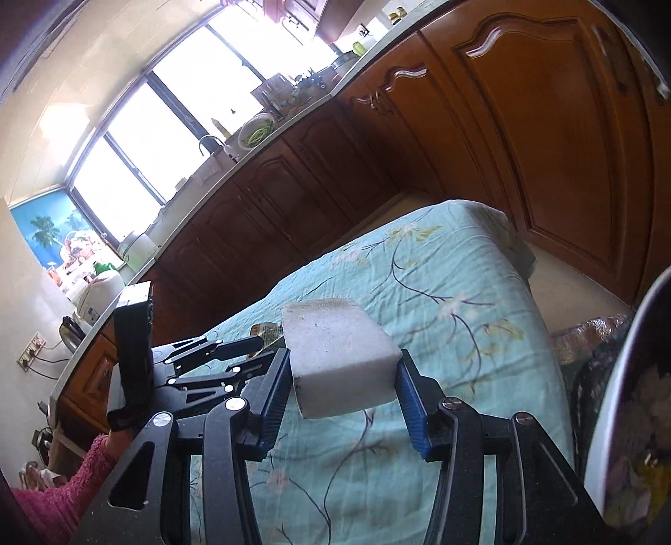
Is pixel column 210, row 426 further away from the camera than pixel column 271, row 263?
no
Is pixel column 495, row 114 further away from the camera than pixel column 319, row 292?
yes
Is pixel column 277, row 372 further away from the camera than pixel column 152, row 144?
no
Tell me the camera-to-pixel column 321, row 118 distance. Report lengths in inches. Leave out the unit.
45.4
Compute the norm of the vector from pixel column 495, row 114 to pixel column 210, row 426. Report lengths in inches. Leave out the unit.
26.5
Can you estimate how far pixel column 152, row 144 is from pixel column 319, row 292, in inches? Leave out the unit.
87.2
